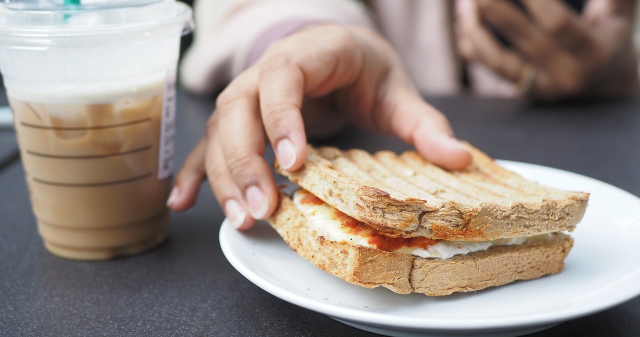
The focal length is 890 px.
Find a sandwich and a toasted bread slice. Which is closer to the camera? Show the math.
Sandwich: pixel (424, 220), depth ≈ 36.5 cm
Toasted bread slice: pixel (436, 195), depth ≈ 41.1 cm
Comparison: 36.5 < 41.1
Answer: sandwich
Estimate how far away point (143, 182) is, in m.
0.444
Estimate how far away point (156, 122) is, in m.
0.442
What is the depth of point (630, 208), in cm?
43.1
